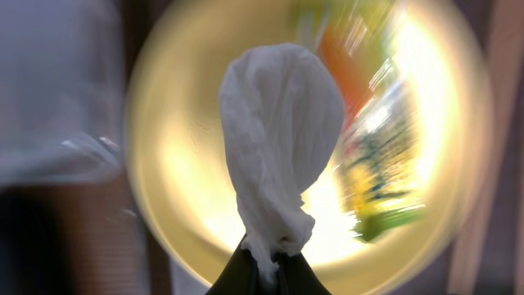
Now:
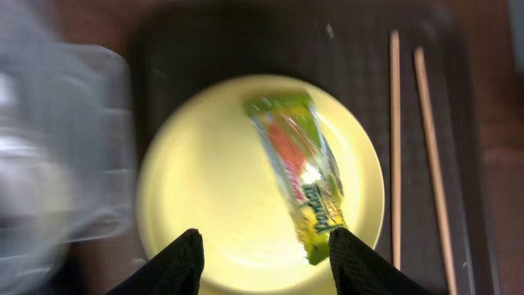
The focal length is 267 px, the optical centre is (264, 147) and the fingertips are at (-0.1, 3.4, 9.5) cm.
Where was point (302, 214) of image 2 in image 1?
[354, 175]
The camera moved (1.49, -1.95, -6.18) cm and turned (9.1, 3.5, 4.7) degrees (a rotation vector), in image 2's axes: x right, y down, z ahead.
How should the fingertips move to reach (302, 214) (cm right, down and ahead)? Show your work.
Match in image 1: (354, 175)
Lens distortion: small
Corrected for the turn = (354, 175) rotated by (-9.1, -3.5, -4.7) degrees = (342, 211)
Shift in x = 342 - 302 = 40 px
Pixels from centre = 342 - 264 = 78 px
Depth = (focal length × move right - pixels from centre × move ahead) / shift = (267 × 1.49 - 78 × (-6.18)) / 40 = (397.83 - (-482.04)) / 40 = 879.87 / 40 = 22.0 cm
Right of the camera = (x - centre x) × depth / focal length = (302 - 264) × 22.0 / 267 = 3.1 cm
Down from the camera = (y - centre y) × depth / focal length = (214 - 147) × 22.0 / 267 = 5.5 cm
From the fingertips = (right, down, depth) - fingertips = (3.1, 5.5, 22.0) - (-0.1, 3.4, 9.5) = (3.2, 2.1, 12.5) cm
Is that point where the fingertips would close? no
